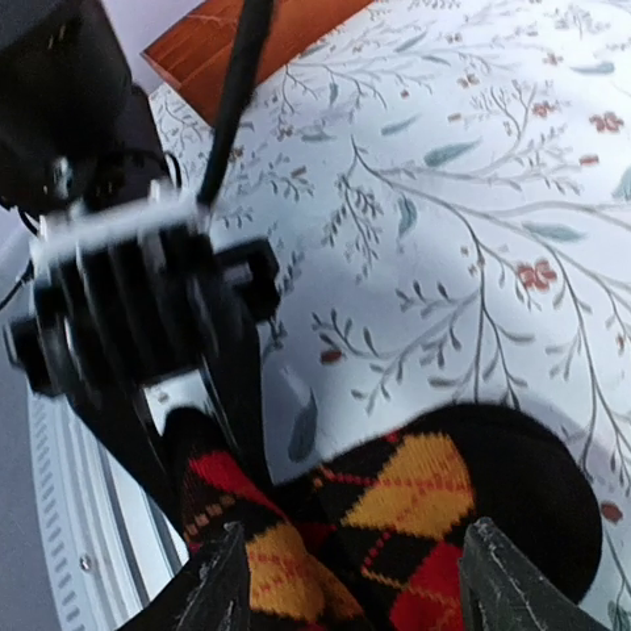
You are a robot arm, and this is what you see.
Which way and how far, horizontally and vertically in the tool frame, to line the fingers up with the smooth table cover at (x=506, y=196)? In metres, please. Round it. right 0.07 m; up 0.05 m
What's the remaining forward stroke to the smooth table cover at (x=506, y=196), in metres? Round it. 0.13 m
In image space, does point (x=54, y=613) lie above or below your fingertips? below
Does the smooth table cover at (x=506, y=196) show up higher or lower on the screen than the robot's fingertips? higher
